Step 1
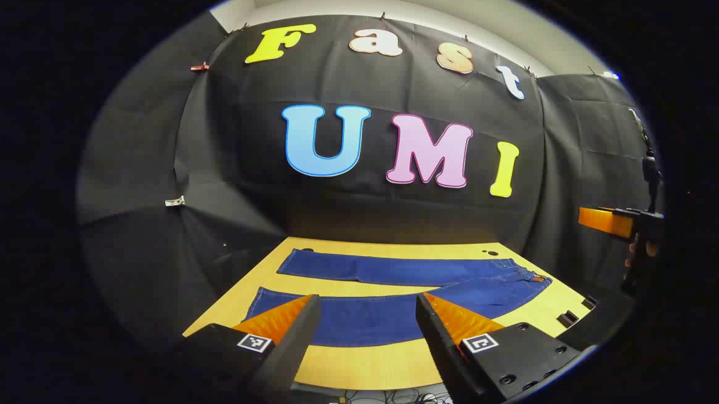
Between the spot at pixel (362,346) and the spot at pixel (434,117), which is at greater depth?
spot at pixel (434,117)
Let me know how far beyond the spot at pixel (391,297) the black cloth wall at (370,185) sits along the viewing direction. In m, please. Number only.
0.305
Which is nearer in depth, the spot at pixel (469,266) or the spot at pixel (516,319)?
spot at pixel (516,319)
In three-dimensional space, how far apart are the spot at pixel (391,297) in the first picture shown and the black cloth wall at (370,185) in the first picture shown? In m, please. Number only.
0.482
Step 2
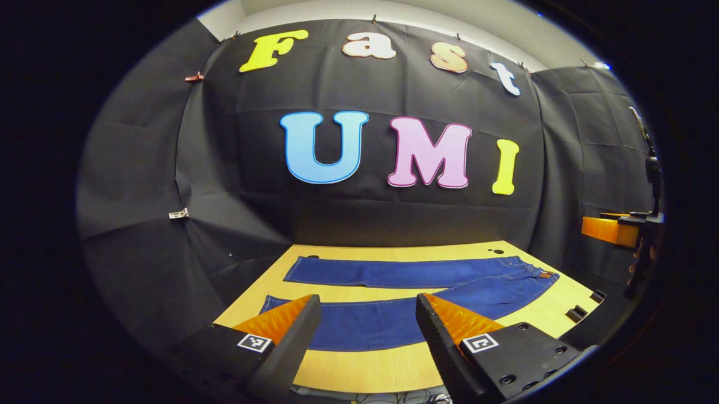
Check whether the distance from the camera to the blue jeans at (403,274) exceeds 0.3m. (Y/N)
Y.
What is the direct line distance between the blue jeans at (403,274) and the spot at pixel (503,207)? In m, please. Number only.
0.641
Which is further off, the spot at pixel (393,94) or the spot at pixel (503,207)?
spot at pixel (503,207)
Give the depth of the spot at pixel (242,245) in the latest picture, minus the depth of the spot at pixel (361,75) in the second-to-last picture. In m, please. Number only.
0.136
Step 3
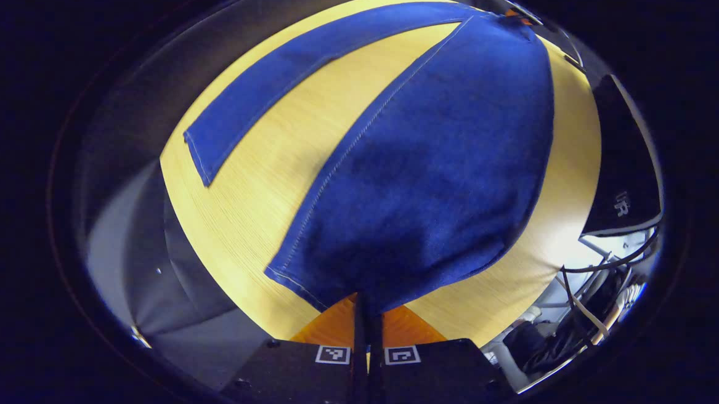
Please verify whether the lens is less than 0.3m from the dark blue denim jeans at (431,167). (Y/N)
Y.
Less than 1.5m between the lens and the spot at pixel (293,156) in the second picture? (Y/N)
Y.
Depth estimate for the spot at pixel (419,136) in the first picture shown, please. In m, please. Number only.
0.712
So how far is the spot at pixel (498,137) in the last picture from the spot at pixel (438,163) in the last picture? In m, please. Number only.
0.070
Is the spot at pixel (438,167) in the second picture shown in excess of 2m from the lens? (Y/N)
N.
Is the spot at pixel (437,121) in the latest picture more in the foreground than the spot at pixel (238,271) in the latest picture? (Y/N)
Y.
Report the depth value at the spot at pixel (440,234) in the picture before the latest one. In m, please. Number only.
0.837
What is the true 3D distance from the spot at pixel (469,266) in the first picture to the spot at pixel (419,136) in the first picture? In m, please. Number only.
0.615
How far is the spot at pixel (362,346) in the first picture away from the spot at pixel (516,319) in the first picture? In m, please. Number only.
0.409
